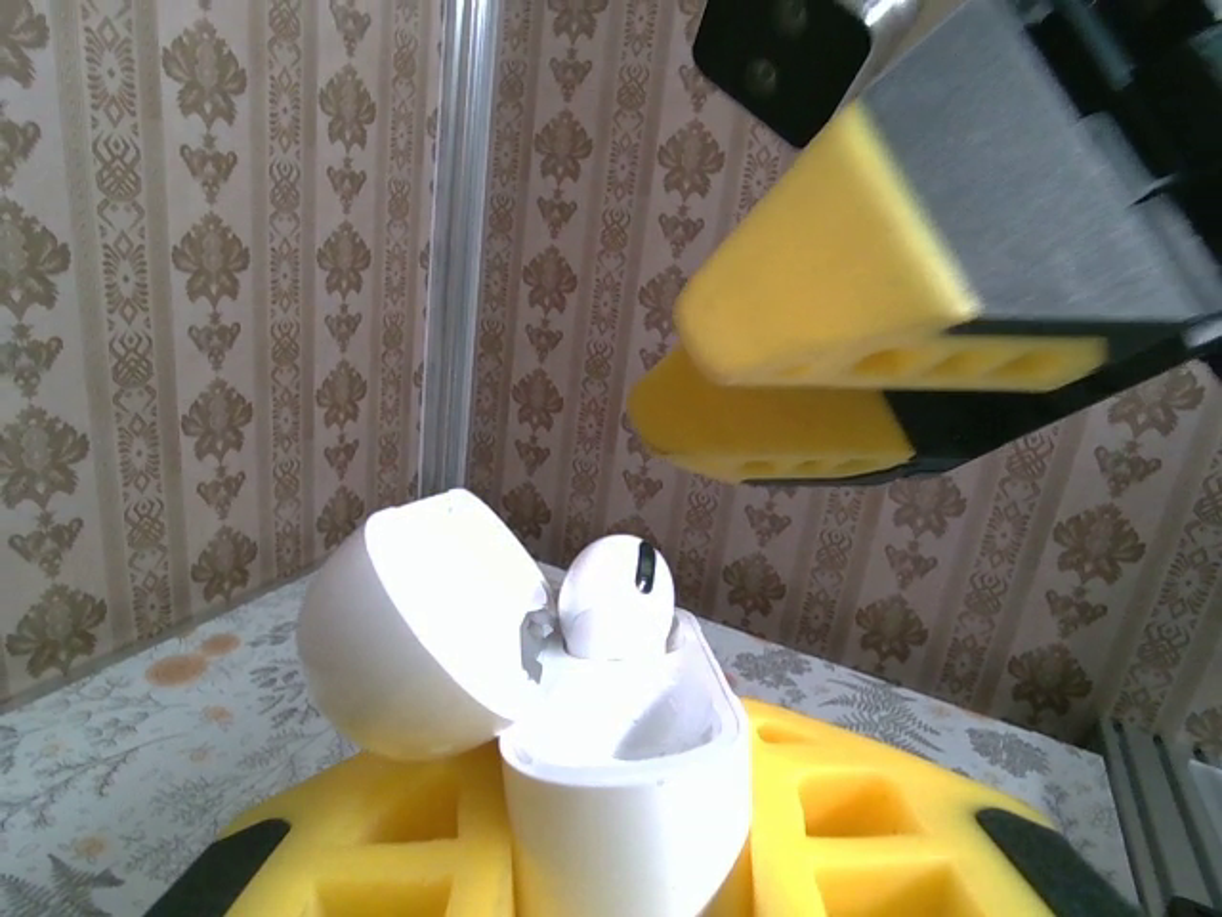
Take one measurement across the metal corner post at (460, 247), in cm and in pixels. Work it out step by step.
Physical span ≈ 5.5 cm
Opposite edges: (431, 246), (480, 249)
Apparent span = √((480 - 431)² + (249 - 246)²) = 49 px
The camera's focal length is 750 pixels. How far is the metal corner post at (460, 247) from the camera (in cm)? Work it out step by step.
Depth = focal length × physical span / apparent span = 750 × 5.5 / 49 = 84.2 cm
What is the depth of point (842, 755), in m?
0.069
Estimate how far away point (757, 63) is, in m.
0.181
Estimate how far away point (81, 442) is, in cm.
53.7
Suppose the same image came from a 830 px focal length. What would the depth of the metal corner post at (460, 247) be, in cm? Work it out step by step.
Depth = focal length × physical span / apparent span = 830 × 5.5 / 49 = 93.2 cm
